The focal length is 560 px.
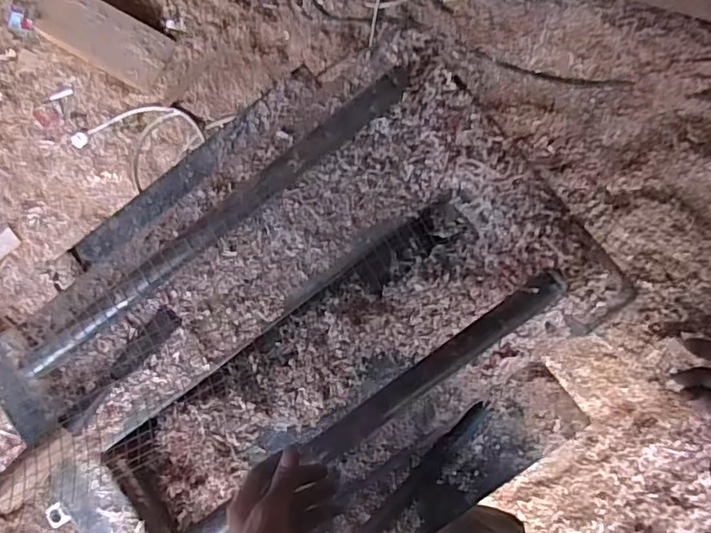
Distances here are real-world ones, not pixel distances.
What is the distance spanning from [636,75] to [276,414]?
3.701 ft

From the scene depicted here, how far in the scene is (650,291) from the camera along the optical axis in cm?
127.6

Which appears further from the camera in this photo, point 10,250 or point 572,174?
point 10,250

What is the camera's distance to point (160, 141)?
148.4cm

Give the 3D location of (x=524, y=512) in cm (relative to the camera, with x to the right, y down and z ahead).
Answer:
(36.7, 54.4, 121.1)

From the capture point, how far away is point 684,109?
1.320 meters

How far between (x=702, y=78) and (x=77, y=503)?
143.8 cm

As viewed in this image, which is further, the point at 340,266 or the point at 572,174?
the point at 572,174

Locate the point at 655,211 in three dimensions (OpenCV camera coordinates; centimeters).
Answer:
(63.2, -10.7, 128.4)

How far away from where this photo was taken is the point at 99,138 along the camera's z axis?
152.9 cm

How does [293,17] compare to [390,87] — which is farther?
[293,17]

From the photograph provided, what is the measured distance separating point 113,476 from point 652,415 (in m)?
1.099

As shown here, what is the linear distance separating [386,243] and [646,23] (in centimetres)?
100.4

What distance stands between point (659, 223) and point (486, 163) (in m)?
0.826

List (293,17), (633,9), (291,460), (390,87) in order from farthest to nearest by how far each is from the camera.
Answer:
(293,17)
(633,9)
(390,87)
(291,460)

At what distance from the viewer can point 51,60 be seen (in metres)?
1.586

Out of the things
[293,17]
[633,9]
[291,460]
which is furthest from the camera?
[293,17]

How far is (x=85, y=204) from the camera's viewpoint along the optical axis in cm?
151.9

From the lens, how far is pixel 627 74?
52.57 inches

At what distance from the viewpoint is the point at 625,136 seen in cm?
133.1

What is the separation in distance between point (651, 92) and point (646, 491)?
2.804 feet

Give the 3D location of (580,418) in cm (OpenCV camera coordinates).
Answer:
(29.0, 20.2, 74.2)

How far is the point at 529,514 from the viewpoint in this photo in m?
1.215
